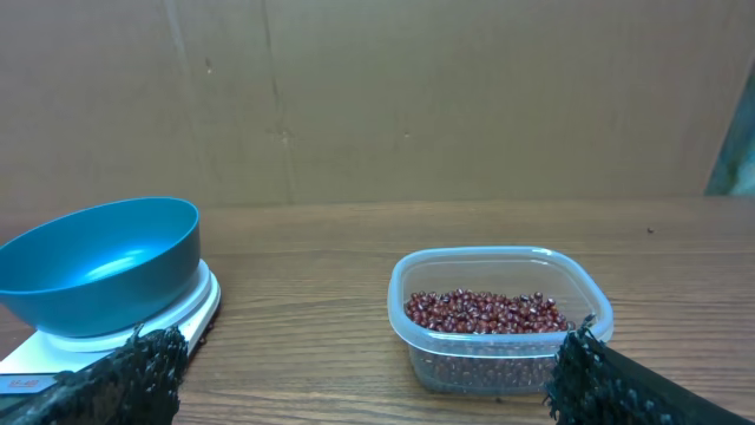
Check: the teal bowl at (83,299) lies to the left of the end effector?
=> Yes
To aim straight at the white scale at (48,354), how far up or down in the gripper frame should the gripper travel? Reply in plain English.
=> I'd say 6.9 in down.
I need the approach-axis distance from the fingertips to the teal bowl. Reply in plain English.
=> Around 6.1 in to go.
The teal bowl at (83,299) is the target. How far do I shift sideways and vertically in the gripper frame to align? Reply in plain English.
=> Move the gripper 8.6 in left and 4.2 in down.
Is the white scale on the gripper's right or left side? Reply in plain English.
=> Pretty sure it's left.
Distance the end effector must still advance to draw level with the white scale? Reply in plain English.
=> Roughly 6.7 in.
